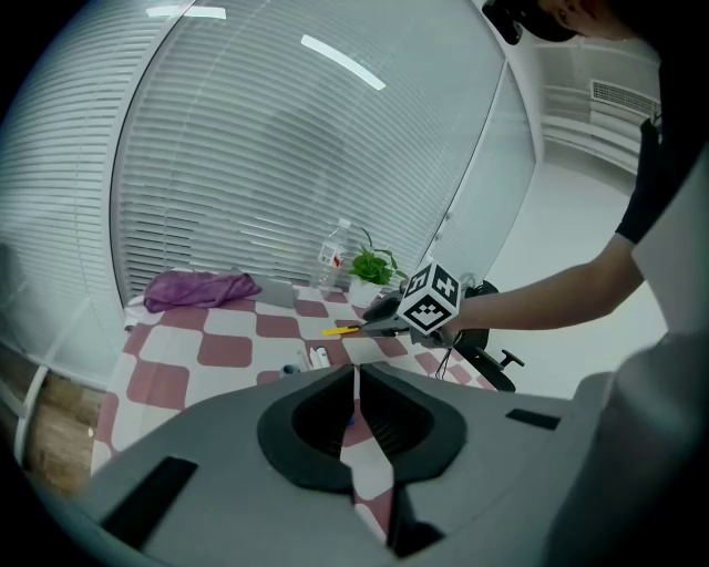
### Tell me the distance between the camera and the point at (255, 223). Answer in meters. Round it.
0.39

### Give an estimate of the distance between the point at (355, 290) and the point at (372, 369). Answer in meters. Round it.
0.41

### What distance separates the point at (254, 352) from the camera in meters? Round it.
0.24

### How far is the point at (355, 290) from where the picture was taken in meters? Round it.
0.51

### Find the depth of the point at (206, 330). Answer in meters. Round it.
0.22

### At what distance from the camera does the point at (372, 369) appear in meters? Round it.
0.10

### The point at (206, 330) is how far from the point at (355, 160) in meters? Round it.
0.54

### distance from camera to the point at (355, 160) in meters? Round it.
0.42

